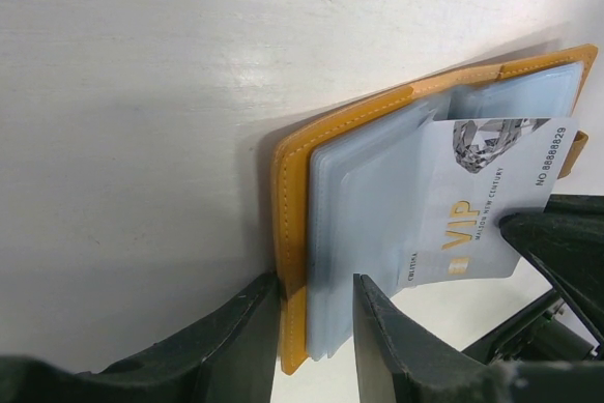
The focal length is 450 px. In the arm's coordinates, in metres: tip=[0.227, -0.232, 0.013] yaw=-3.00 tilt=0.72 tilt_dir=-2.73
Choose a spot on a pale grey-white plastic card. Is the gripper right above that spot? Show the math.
Pale grey-white plastic card: pixel (370, 168)
Going straight down, the gripper lands at: (315, 280)
Error right in the picture ≈ 0.022 m
Error up in the picture ≈ 0.035 m
Picture right, in the arm's axes = (cos(yaw), sin(yaw)) = (cos(-3.00), sin(-3.00)) = (-0.990, -0.141)
Picture up, in the arm's axes = (-sin(yaw), cos(yaw)) = (0.141, -0.990)
Move = error right · picture right + error up · picture up = 0.022 · (-0.990, -0.141) + 0.035 · (0.141, -0.990) = (-0.017, -0.038) m
Goal = tip + move = (0.227, -0.232) + (-0.017, -0.038) = (0.210, -0.270) m
Length of the move = √((-0.017)² + (-0.038)²) = 0.042 m
Lined up (within 0.02 m)? 0.042 ≥ 0.02, so no
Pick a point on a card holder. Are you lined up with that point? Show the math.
Card holder: pixel (291, 161)
Going straight down, the gripper lands at: (315, 280)
Error right in the picture ≈ -0.004 m
Error up in the picture ≈ 0.046 m
Picture right, in the arm's axes = (cos(yaw), sin(yaw)) = (cos(-3.00), sin(-3.00)) = (-0.990, -0.141)
Picture up, in the arm's axes = (-sin(yaw), cos(yaw)) = (0.141, -0.990)
Move = error right · picture right + error up · picture up = -0.004 · (-0.990, -0.141) + 0.046 · (0.141, -0.990) = (0.010, -0.045) m
Goal = tip + move = (0.227, -0.232) + (0.010, -0.045) = (0.237, -0.277) m
Length of the move = √(0.010² + (-0.045)²) = 0.046 m
Lined up (within 0.02 m)? 0.046 ≥ 0.02, so no
